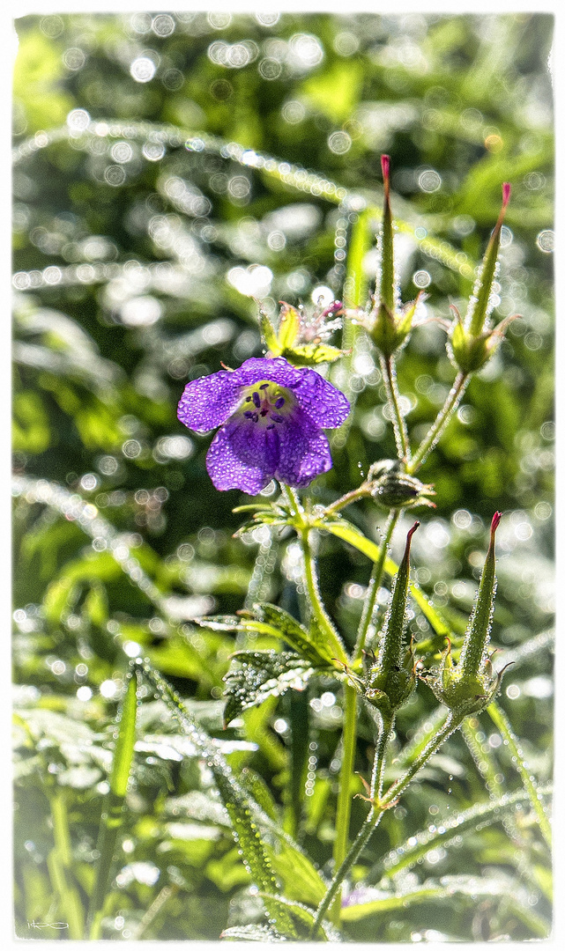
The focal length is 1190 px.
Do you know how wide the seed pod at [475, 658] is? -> ~0.8cm.
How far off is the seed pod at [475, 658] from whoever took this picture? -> ~16.4cm.
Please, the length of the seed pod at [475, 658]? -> ~2.8cm.
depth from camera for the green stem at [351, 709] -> ~18.8cm.
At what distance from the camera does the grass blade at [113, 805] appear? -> ~21.0cm.
